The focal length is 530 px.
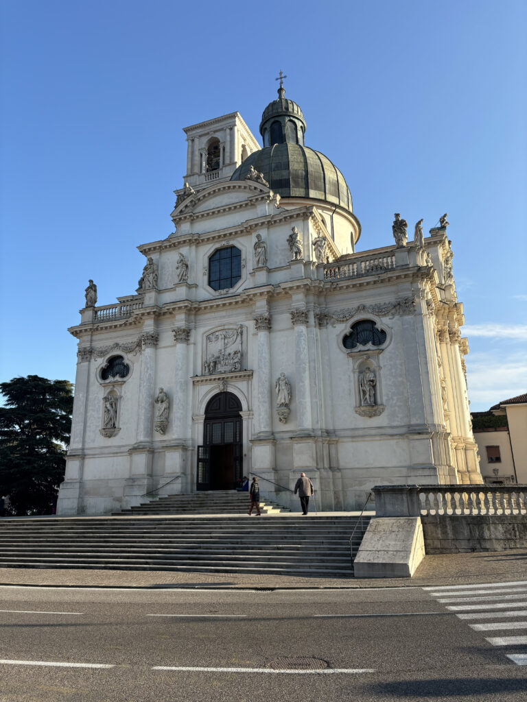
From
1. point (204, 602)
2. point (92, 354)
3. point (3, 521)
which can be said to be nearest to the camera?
point (204, 602)

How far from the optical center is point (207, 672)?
5414 mm

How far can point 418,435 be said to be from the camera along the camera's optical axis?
23.3m

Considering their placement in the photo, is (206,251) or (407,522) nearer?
(407,522)

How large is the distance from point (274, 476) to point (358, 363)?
6800mm

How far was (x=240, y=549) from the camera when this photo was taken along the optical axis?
16203 millimetres

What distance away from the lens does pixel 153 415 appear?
28.8 meters

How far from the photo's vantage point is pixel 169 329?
1193 inches

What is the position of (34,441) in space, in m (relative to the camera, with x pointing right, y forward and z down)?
(-15.74, 36.25, 6.25)

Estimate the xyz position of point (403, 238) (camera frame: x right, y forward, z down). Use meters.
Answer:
(7.16, 26.91, -5.76)

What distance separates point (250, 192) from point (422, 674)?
28.3m

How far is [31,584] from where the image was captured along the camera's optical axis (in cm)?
1375

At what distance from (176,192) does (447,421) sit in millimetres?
26164

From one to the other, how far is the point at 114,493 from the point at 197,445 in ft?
17.9

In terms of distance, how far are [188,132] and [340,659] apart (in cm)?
4967

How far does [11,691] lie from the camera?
4.98m

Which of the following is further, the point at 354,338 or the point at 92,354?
the point at 92,354

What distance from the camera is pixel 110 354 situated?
31766 millimetres

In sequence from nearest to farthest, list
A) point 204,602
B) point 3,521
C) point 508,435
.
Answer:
point 204,602 → point 3,521 → point 508,435

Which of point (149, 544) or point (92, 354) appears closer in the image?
point (149, 544)

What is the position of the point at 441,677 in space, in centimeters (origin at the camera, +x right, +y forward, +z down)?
(170, 503, 312)

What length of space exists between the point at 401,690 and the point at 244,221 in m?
27.9

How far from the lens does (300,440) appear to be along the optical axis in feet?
80.8
